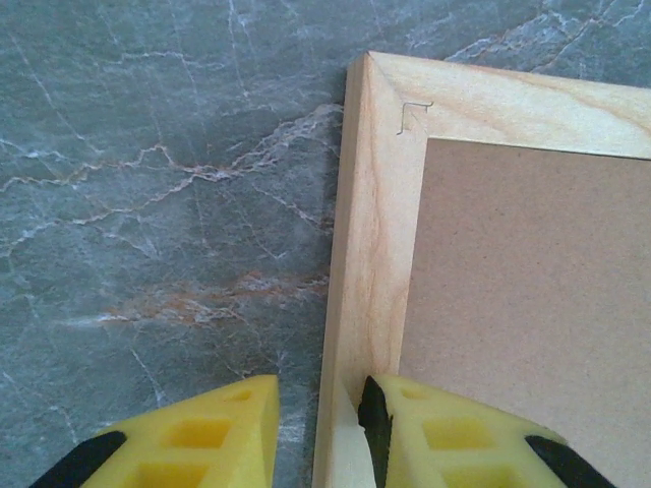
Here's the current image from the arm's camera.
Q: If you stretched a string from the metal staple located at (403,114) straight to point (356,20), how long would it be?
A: 2.6 cm
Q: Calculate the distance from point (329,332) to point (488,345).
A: 4.3 cm
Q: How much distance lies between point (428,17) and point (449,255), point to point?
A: 5.6 cm
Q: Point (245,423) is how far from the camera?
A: 6.8 cm
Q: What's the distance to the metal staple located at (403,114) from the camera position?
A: 8.2 cm
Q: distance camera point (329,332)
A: 9.8 cm
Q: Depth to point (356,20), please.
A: 9.0 cm
